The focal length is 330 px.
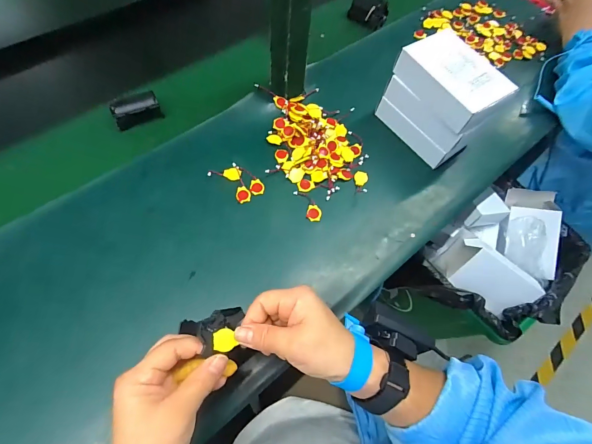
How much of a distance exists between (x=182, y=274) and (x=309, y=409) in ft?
0.934

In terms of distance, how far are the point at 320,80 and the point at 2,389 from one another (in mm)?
599

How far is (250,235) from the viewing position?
451mm

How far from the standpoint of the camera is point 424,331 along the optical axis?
2.474ft

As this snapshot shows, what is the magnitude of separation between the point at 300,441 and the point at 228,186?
345 millimetres

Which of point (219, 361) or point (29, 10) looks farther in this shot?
point (29, 10)

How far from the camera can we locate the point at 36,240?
16.27 inches

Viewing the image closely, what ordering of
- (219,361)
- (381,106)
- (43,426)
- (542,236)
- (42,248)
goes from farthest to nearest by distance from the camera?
(542,236), (381,106), (42,248), (43,426), (219,361)

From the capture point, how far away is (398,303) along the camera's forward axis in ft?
2.756

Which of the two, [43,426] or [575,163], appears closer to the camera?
[43,426]

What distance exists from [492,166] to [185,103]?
1.699 ft

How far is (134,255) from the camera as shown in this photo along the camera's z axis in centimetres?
42.3

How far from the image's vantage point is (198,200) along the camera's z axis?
456 millimetres

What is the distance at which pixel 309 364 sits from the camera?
278 millimetres

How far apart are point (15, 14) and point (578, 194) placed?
1.309 m

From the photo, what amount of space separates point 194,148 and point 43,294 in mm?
265

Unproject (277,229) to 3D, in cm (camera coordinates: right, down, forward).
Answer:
(-2.5, 1.1, 45.6)

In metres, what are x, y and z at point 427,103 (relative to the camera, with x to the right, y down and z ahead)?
(0.186, -0.168, 0.463)

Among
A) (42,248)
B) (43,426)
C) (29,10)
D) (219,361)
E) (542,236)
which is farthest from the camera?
(29,10)

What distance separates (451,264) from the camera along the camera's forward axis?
0.615 meters

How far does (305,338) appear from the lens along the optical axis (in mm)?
282

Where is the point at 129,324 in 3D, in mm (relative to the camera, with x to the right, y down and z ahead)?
(-204, 125, 399)

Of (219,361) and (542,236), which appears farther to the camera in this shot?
(542,236)
